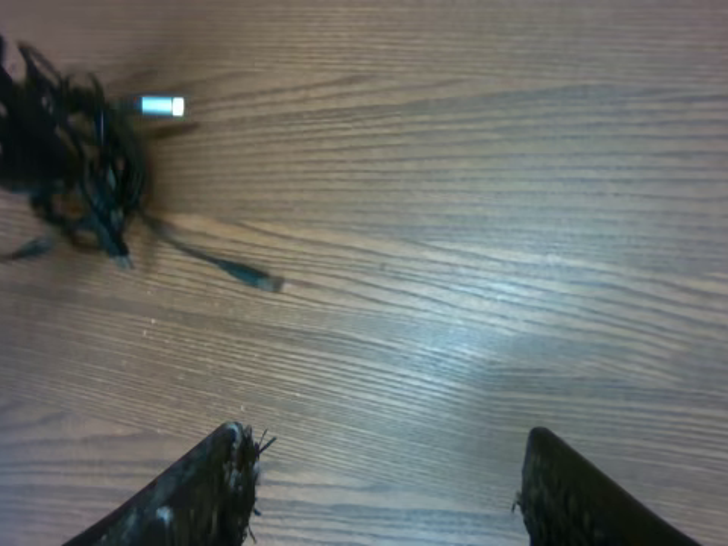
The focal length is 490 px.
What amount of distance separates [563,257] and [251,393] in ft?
0.765

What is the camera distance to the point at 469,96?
0.342 metres

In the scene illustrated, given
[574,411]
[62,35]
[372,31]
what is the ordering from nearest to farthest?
[574,411]
[372,31]
[62,35]

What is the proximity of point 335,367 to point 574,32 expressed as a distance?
0.284 m

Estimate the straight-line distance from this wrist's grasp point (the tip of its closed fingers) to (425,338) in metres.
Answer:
0.234

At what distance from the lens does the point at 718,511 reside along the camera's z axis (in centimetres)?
26.7

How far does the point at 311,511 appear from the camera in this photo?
33.0cm

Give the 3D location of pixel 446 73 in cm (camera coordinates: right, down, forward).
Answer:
(5.9, -14.3, 34.9)

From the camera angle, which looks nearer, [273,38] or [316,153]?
[316,153]

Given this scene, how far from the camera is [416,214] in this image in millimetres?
340

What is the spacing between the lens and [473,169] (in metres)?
0.333

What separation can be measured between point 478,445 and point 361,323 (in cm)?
10.9

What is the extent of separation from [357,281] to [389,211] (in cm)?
5.4

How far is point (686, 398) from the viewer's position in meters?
0.279

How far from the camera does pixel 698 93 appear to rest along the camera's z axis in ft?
0.987

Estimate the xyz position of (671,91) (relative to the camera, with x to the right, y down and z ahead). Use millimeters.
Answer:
(200, -118, 306)

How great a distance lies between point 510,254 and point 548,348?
65mm

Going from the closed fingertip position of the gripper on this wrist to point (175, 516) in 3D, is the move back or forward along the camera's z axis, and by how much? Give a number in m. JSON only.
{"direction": "back", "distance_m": 0.029}

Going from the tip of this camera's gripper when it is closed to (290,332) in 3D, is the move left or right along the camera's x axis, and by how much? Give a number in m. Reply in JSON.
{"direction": "left", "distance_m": 0.057}

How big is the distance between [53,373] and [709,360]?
0.465m

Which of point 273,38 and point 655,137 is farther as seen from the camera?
point 273,38

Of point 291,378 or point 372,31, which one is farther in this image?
point 372,31

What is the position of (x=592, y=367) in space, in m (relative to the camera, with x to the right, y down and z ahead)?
(0.141, 0.059, 0.296)

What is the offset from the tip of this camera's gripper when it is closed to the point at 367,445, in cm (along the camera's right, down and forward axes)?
(-0.3, 8.0, 23.1)

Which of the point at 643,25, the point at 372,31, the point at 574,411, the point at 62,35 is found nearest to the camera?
the point at 574,411

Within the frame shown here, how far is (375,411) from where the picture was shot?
1.076 feet

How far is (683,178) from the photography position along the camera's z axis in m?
0.296
